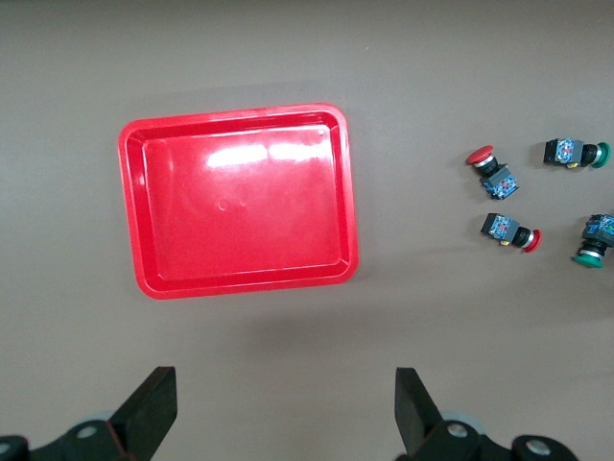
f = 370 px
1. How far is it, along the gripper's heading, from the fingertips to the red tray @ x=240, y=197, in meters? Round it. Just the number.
0.41
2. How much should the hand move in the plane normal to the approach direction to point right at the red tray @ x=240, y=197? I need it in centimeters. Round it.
10 left and 8 up
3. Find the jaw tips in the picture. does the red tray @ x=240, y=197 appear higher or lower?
higher
